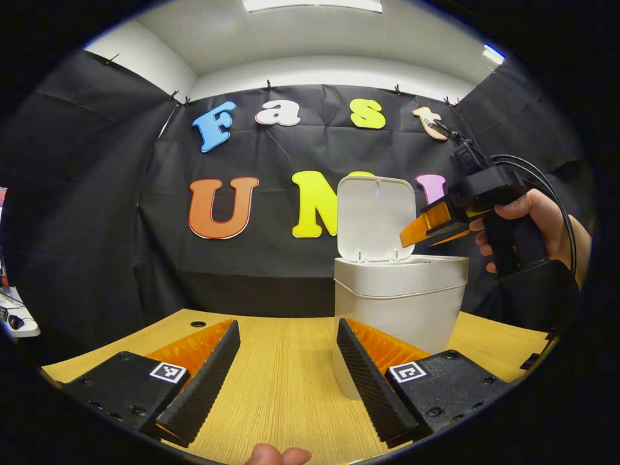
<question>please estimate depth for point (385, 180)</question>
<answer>396 mm</answer>
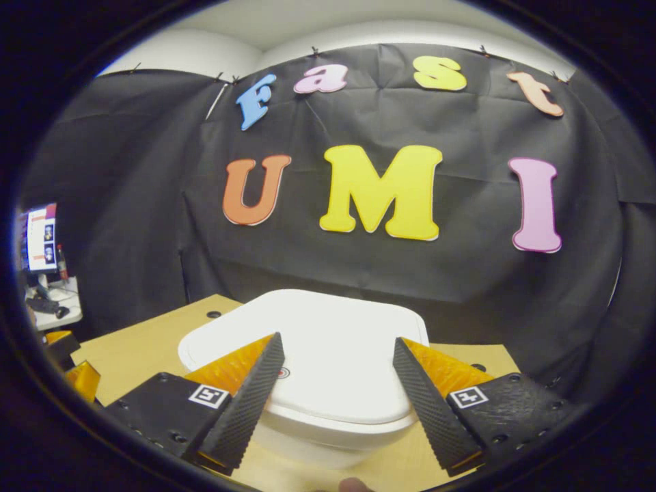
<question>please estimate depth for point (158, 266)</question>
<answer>798 mm</answer>
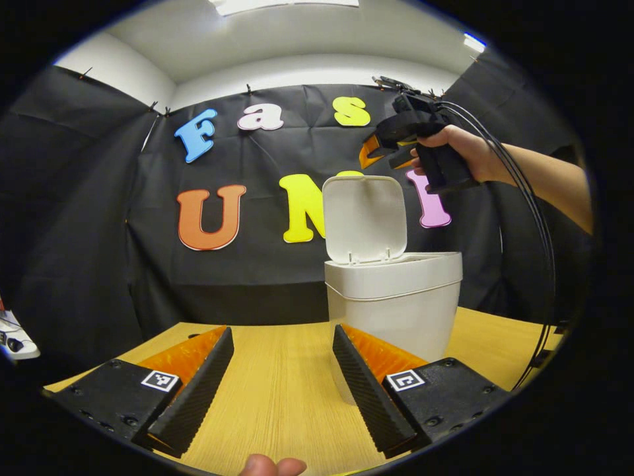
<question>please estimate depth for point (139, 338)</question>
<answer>550 mm</answer>
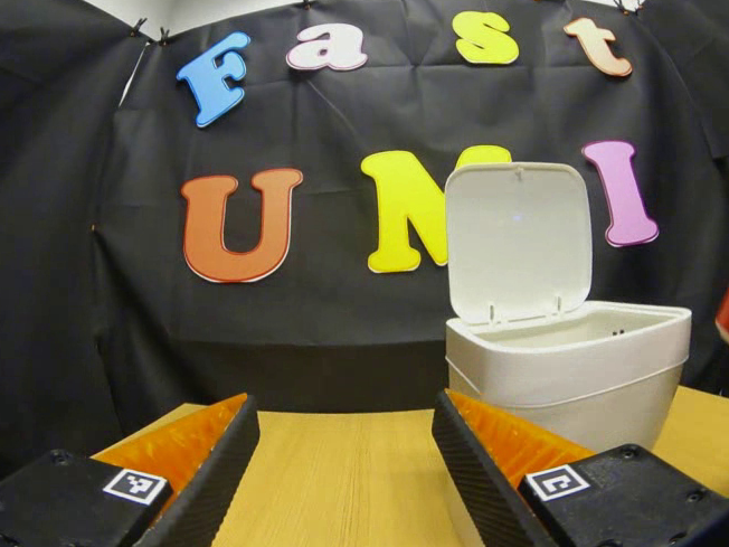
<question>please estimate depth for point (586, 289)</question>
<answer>360 mm</answer>
